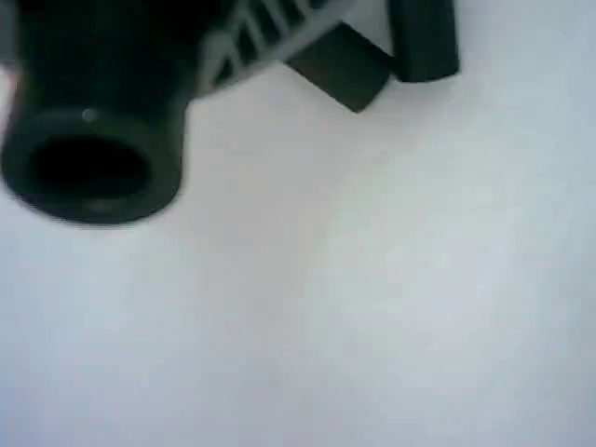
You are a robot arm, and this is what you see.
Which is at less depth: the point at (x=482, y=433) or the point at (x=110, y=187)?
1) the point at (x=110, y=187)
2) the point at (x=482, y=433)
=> 1
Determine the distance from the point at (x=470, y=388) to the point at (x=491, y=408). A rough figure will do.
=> 14mm
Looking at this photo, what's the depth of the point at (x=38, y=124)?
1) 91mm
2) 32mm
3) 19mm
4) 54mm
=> 4
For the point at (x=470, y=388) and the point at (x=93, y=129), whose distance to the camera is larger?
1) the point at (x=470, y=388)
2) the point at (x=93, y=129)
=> 1
